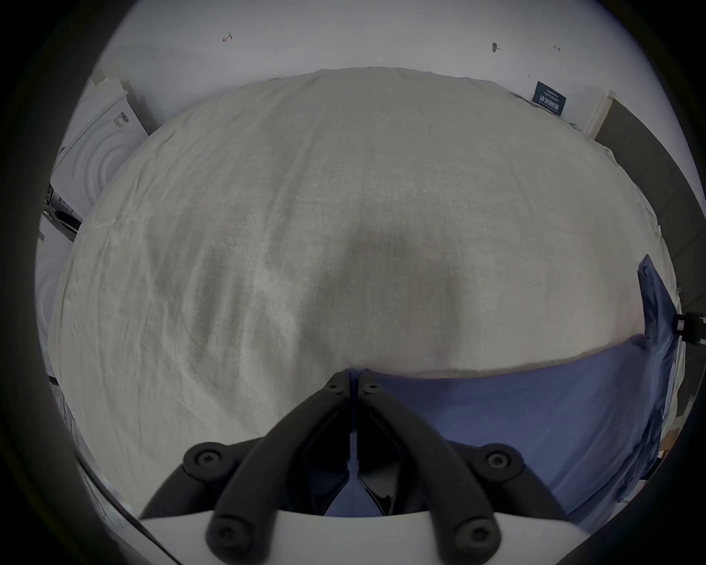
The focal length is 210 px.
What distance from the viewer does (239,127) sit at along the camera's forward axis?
24.3cm

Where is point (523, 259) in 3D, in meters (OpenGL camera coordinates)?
(0.133, 0.018, -0.128)

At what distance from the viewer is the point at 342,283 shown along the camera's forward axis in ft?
0.42

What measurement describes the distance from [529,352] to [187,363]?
9.52 inches

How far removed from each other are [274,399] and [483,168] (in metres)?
0.27

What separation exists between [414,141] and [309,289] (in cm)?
19.2

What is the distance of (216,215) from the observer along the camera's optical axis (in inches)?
6.32

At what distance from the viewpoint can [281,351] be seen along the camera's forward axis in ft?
0.38

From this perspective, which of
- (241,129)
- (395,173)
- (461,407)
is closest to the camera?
(461,407)

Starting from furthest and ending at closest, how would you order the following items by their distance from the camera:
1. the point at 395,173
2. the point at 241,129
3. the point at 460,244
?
the point at 241,129 > the point at 395,173 > the point at 460,244

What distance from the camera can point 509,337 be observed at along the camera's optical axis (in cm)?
11.0

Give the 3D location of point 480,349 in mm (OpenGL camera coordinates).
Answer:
(78, -41, -109)

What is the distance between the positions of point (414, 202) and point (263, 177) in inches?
5.61

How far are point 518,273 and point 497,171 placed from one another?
0.408 feet

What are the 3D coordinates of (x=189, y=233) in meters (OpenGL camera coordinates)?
(-0.158, 0.048, -0.156)

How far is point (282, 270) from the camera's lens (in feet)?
0.44

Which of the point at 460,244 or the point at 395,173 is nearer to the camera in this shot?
the point at 460,244

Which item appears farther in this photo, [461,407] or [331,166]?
[331,166]

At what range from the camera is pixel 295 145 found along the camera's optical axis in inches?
7.63

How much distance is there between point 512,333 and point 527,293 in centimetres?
3.5

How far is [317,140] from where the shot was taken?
194 mm

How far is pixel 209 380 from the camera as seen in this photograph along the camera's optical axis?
0.11 m

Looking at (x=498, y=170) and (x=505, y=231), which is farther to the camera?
(x=498, y=170)
